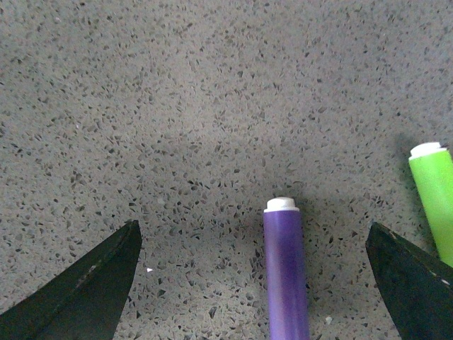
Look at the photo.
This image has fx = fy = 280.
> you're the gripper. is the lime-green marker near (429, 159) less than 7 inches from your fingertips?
Yes
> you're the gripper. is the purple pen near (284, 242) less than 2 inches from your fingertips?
Yes
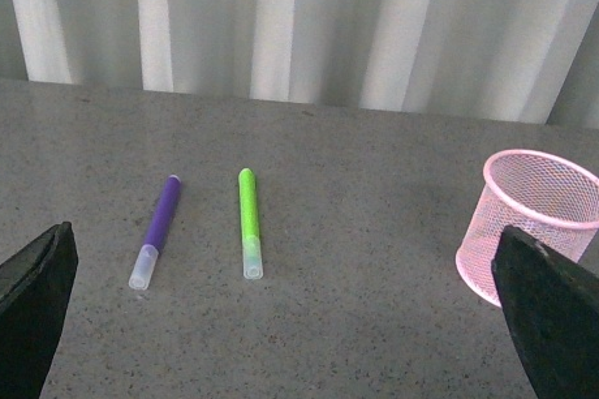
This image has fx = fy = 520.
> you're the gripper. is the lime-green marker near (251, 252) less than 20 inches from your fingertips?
Yes
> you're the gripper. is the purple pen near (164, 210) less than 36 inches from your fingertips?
Yes
